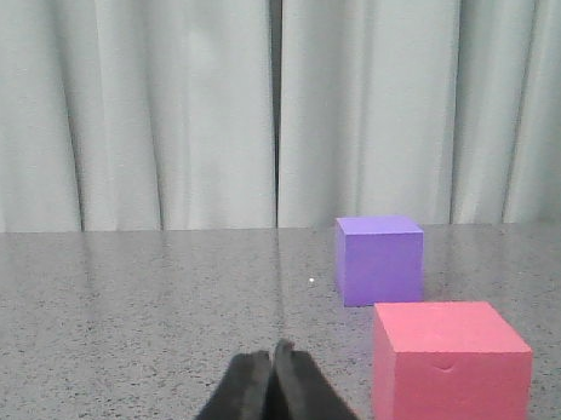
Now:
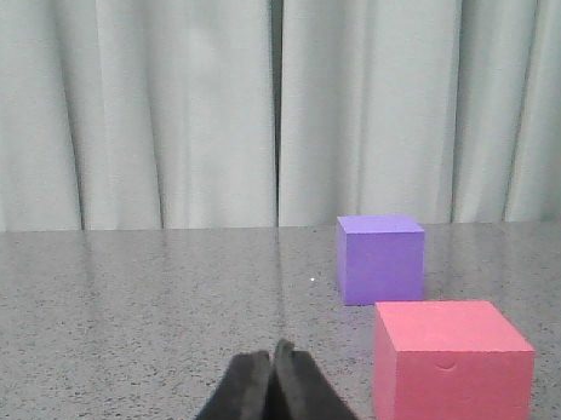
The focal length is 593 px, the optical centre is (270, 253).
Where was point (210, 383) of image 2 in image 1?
[209, 383]
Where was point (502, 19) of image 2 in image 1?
[501, 21]
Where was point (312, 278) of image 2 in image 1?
[311, 279]
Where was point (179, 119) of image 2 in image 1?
[179, 120]
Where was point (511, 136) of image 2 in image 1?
[510, 137]
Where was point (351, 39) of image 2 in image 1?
[351, 40]
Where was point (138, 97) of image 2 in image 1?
[138, 98]
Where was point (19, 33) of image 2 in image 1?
[19, 34]
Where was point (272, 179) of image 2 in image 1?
[271, 180]
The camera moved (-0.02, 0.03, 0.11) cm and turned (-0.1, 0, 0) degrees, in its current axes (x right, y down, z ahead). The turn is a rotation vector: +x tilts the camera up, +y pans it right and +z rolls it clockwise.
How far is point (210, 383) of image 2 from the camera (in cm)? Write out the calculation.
In image 1: (209, 383)
Lens distortion: small
Without the rotation = (209, 383) rotated by (0.1, 0, 0) degrees = (209, 382)
Parallax in x = 209 - 210 = -1 px, too small to triangulate
Depth ≈ 36.2 cm
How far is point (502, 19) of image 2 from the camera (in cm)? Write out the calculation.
In image 1: (501, 21)
Lens distortion: small
Without the rotation = (501, 21) rotated by (0.1, 0, 0) degrees = (501, 20)
Parallax in x = 501 - 502 = -1 px, too small to triangulate
Depth ≈ 66.4 cm
